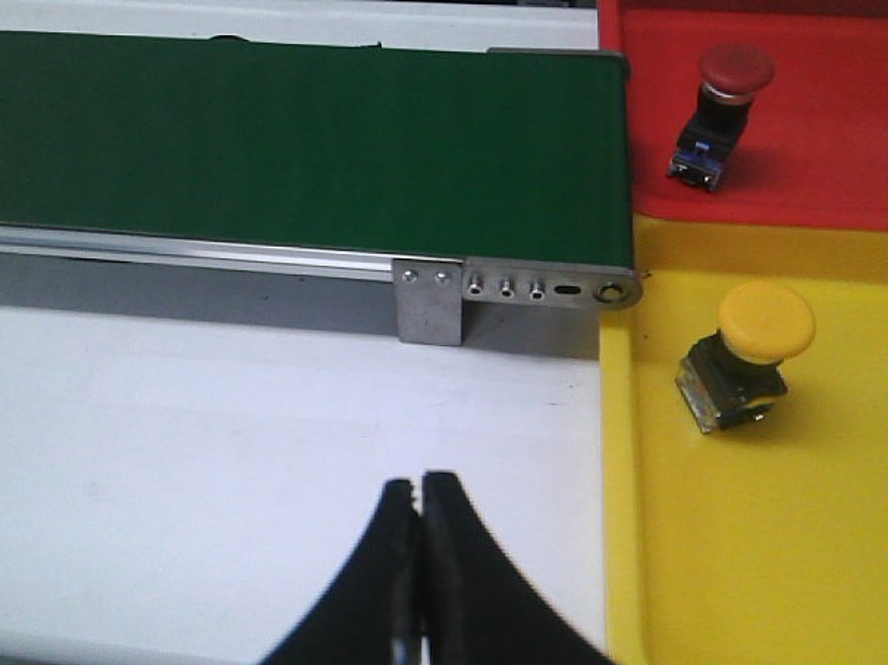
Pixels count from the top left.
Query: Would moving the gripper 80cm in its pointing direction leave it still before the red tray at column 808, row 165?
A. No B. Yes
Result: A
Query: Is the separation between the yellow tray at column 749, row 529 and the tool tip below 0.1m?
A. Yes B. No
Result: B
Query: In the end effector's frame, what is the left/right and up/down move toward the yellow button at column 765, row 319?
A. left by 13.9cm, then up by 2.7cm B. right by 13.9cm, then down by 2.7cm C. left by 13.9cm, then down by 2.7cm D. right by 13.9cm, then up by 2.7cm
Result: B
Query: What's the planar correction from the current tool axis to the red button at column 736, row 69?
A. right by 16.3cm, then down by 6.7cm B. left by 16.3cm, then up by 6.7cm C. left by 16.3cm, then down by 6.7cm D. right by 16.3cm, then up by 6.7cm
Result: D
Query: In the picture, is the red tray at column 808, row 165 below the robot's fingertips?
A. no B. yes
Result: A
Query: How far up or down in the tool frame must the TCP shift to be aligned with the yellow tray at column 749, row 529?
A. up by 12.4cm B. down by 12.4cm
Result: B
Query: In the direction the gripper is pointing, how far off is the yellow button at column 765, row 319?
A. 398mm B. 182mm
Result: B
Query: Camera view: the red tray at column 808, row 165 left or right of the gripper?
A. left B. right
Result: B
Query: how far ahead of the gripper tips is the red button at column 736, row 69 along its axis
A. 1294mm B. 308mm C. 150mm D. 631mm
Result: B
